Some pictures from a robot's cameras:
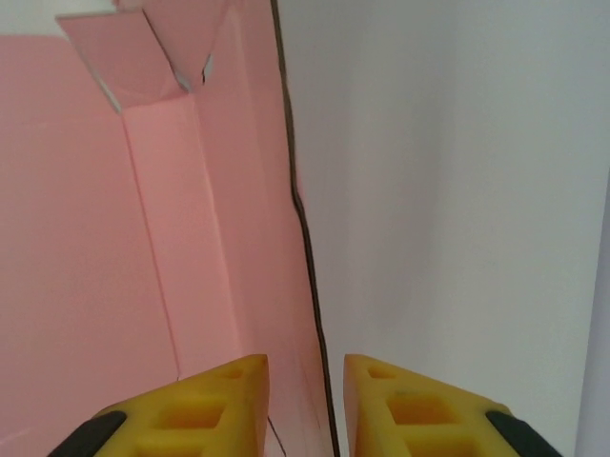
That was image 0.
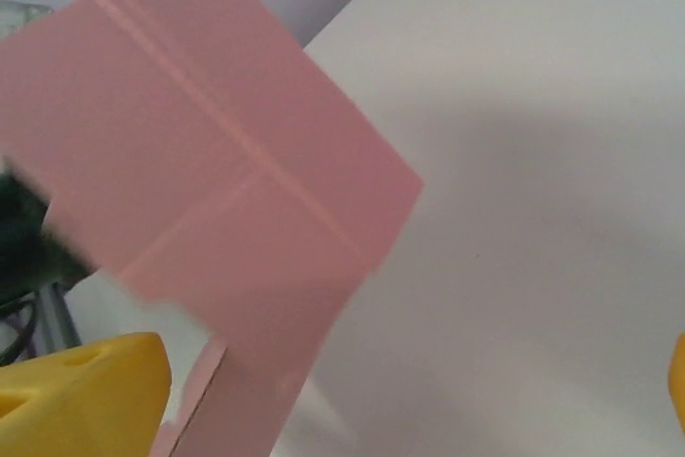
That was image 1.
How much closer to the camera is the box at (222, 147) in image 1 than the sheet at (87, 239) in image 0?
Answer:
0.049 m
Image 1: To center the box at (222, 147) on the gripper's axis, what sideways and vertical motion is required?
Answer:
left by 0.051 m and up by 0.019 m
